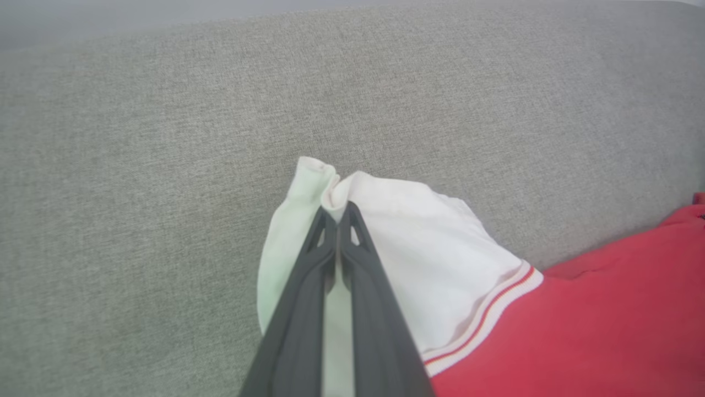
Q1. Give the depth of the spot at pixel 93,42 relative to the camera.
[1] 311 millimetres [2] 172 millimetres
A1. 2

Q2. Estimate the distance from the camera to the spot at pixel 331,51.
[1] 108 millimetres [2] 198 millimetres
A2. 2

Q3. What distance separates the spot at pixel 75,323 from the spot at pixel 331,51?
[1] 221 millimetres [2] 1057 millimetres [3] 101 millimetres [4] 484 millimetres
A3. 1

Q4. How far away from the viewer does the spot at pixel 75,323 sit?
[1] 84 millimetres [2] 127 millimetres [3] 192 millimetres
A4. 2

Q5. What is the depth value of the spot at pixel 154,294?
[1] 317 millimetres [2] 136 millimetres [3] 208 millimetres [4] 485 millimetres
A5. 2

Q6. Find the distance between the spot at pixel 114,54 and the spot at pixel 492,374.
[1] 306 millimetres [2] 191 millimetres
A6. 1

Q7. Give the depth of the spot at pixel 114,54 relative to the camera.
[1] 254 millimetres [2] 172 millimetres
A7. 2

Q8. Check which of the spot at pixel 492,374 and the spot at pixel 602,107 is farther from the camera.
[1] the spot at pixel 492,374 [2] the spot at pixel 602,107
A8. 2

